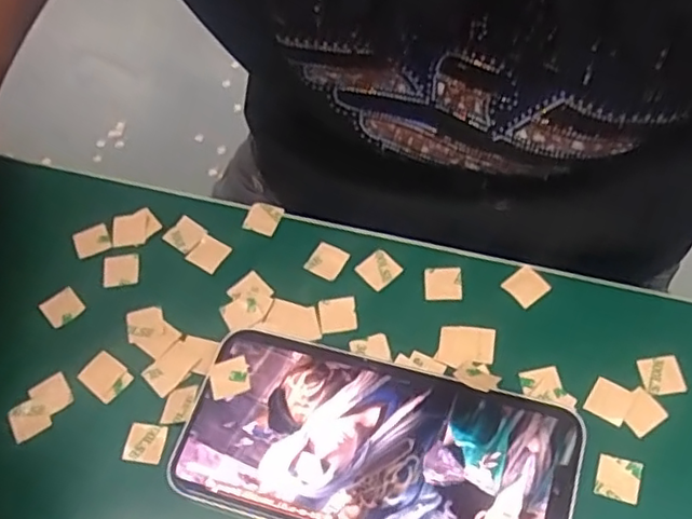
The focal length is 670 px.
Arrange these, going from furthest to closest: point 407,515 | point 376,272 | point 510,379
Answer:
1. point 376,272
2. point 510,379
3. point 407,515

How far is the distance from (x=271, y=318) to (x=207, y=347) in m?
0.029

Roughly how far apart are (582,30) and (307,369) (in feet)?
0.499

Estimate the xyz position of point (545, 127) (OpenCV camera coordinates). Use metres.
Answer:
(0.074, -0.048, 0.252)

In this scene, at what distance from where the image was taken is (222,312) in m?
0.287

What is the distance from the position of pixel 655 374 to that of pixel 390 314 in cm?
10.8

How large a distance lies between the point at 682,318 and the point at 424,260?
10.9cm

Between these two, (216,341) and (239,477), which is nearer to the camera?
(239,477)

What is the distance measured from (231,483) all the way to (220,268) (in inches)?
3.89

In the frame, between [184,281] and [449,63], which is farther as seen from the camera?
[184,281]

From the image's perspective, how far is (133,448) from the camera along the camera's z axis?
0.845ft

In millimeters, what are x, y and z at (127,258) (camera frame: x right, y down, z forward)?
(-97, 1, 307)

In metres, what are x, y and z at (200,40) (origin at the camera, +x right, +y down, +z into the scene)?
(-0.295, -0.439, 1.443)

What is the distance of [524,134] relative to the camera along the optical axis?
26.1 centimetres

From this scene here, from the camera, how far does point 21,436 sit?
26.6 cm

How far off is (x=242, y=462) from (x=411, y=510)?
6.5 centimetres

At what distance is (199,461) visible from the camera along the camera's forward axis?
0.247 meters

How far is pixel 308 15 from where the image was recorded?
26.0 centimetres

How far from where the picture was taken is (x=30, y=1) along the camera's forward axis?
32.3cm

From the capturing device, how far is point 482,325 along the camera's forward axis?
273mm

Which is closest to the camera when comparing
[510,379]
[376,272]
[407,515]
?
[407,515]

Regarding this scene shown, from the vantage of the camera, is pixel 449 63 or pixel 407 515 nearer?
pixel 407 515

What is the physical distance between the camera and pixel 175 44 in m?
1.464
